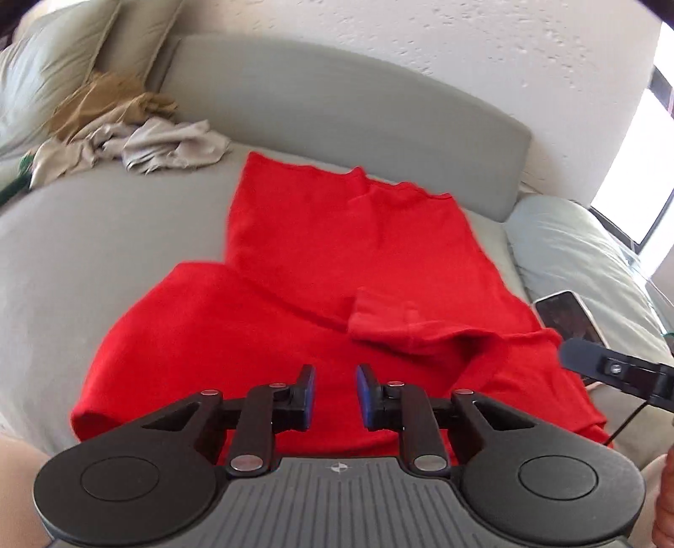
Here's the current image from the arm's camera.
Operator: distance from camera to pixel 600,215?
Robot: About 81.1cm
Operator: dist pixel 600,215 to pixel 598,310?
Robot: About 78.8cm
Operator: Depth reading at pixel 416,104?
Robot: About 53.8cm
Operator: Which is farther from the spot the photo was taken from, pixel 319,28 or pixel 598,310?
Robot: Pixel 319,28
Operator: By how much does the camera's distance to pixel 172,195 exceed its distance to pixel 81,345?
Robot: About 18.7cm
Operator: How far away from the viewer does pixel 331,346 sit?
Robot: About 21.2cm
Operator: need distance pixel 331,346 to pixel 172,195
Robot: About 29.2cm
